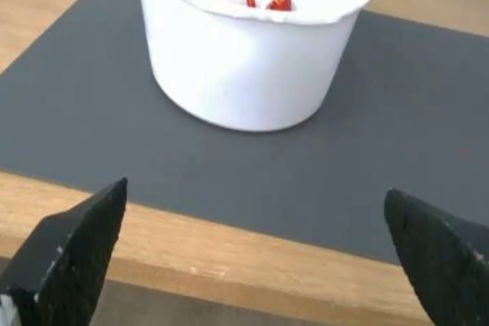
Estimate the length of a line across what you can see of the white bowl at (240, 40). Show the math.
Actual size ≈ 17.8 cm
Opposite edges: (147, 40), (347, 40)
Size in the image = 347 - 147 = 200 px
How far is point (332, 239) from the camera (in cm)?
24.9
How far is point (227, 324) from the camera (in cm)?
103.3
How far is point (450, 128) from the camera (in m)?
0.353
